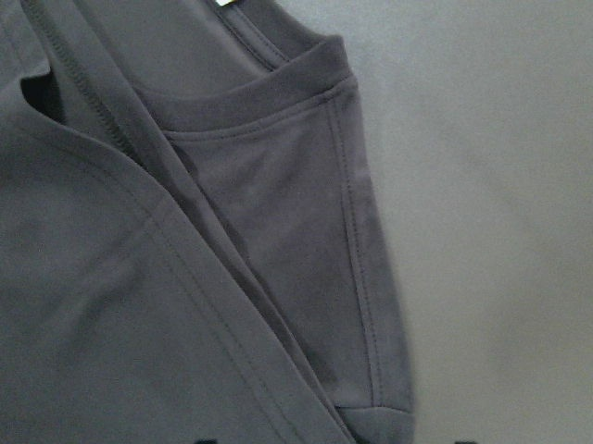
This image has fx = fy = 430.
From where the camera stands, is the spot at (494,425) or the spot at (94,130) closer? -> spot at (494,425)
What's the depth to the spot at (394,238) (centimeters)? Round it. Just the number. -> 17
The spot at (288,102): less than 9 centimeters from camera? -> No.
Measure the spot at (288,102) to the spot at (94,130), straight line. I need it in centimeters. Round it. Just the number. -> 9
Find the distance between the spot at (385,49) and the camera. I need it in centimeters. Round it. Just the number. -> 18
